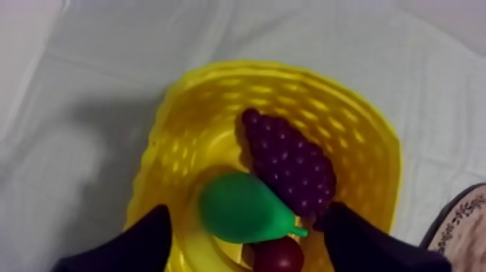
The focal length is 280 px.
How wide is the pear, so I know how far to open the claw, in m? Format: JSON
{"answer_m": 0.079}
How far is the yellow basket at pixel (x=361, y=129) away from the small red fruit at pixel (x=278, y=254), in m? Format: JSON
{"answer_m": 0.134}
